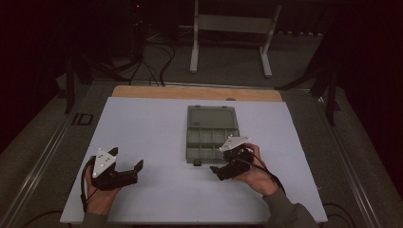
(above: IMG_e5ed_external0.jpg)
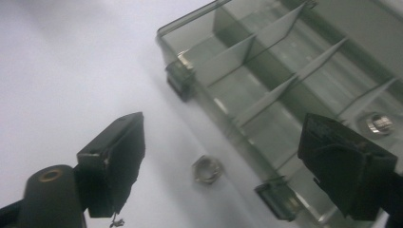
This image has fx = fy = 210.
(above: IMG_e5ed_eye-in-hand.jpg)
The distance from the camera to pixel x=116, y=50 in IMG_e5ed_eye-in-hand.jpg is 209 mm.
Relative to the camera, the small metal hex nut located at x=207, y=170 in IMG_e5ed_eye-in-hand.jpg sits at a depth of 165 mm.
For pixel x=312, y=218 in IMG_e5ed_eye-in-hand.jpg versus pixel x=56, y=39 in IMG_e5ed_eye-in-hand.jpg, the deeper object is pixel x=56, y=39 in IMG_e5ed_eye-in-hand.jpg.
